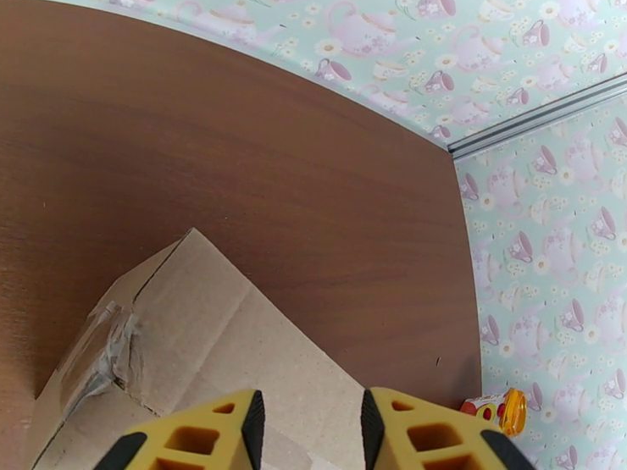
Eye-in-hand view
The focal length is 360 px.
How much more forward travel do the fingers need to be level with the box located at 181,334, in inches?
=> 1.1 in
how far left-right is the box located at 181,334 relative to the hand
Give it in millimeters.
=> Left: 50 mm
